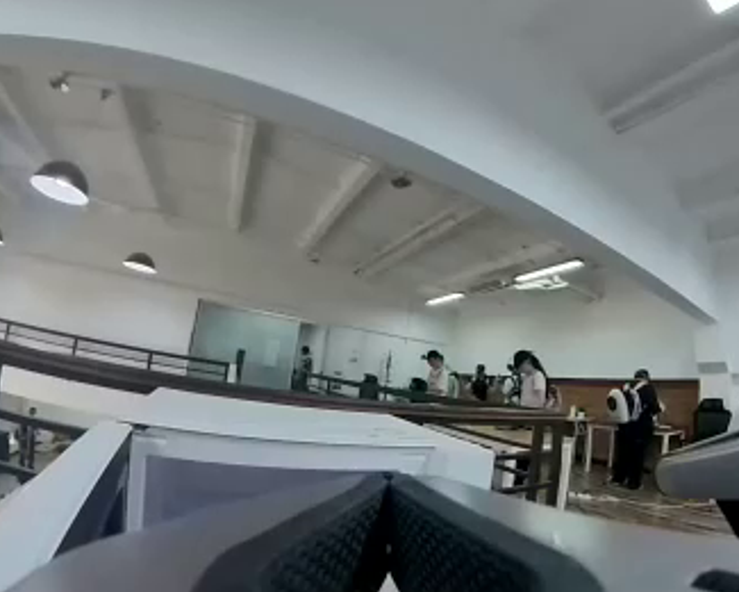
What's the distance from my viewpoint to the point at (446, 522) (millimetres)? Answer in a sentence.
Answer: The point at (446, 522) appears at a camera distance of 76 millimetres.
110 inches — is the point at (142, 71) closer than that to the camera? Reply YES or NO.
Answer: YES
